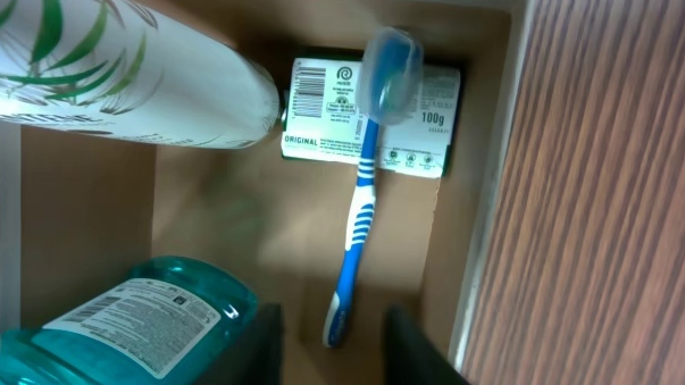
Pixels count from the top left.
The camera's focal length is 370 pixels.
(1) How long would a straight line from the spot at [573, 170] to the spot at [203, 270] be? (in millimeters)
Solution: 222 millimeters
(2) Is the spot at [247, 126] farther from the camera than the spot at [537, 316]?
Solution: no
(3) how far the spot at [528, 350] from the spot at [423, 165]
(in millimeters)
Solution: 136 millimeters
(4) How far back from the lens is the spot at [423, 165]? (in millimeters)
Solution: Estimated at 186 millimeters.
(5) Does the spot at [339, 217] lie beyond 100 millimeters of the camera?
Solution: yes
